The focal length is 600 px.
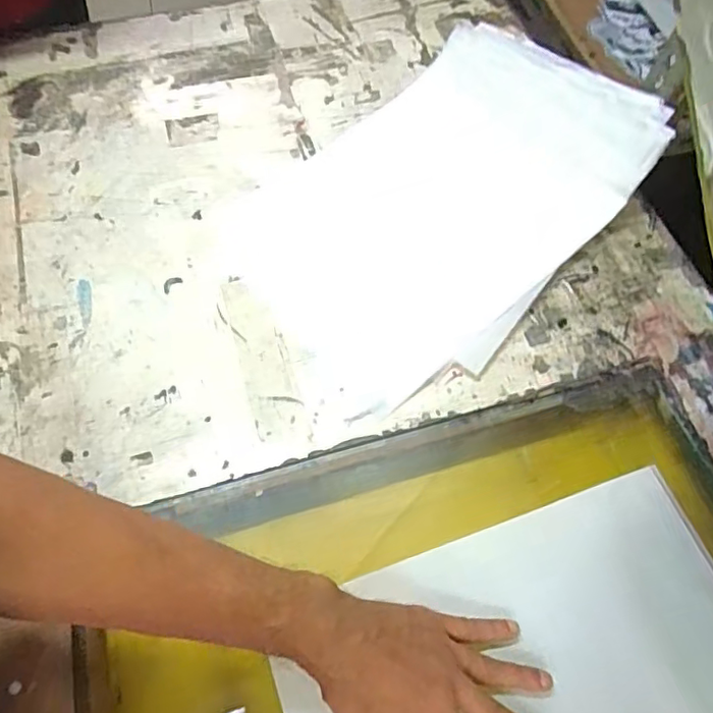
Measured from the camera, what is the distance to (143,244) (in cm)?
60.1

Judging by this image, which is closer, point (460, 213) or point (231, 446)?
point (231, 446)

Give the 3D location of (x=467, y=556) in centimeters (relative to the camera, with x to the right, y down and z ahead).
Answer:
(8.7, 15.7, 47.1)

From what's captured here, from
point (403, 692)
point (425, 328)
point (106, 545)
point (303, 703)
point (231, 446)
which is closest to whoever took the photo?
point (106, 545)

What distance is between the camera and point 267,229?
0.62 meters

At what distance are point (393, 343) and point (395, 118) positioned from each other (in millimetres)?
287

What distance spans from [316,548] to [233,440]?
115 mm

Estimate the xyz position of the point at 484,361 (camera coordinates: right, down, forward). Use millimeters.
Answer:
(117, 4, 551)

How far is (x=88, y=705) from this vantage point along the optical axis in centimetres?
42.2

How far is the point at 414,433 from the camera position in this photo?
524 mm

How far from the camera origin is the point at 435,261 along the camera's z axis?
601mm

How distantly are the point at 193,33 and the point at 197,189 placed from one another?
0.26 m

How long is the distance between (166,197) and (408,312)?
287 millimetres

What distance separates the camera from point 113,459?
499 millimetres

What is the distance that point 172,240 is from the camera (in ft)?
1.99

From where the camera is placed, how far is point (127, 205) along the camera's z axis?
627 mm

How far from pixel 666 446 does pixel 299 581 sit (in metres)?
0.35

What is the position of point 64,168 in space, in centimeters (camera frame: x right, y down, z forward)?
(-31.4, -20.2, 64.5)

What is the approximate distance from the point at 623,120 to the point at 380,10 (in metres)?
0.38

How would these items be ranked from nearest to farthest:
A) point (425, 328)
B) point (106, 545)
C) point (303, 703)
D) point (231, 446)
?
point (106, 545)
point (303, 703)
point (231, 446)
point (425, 328)

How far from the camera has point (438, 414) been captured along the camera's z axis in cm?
53.3

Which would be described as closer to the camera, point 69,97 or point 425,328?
point 425,328

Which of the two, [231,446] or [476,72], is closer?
[231,446]
